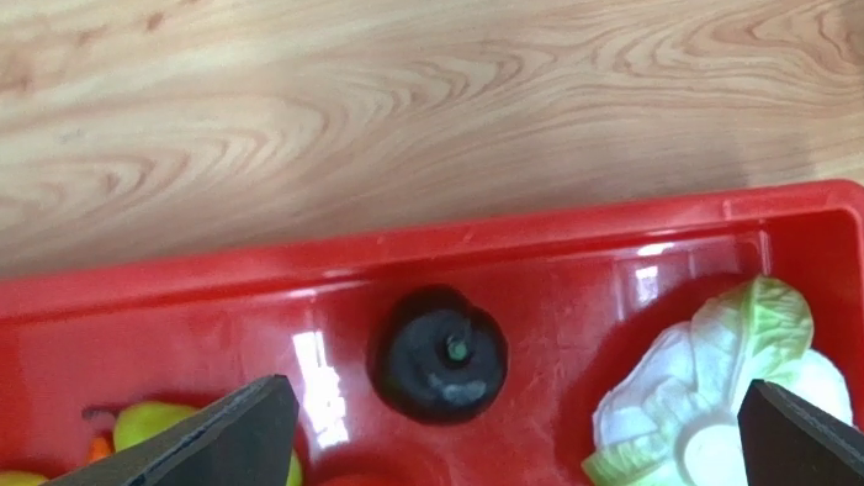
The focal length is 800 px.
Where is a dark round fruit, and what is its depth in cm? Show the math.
Location: (441, 354)
Edges: (386, 326), (497, 394)
Apparent span = sqrt((497 - 386)^2 + (394 - 326)^2) = 130 px
Actual span: about 5.6 cm
Depth = focal length * actual span / apparent span = 800 * 5.6 / 130 = 34.5 cm
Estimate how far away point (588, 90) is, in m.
0.410
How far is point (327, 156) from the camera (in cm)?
39.0
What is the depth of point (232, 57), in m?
0.380
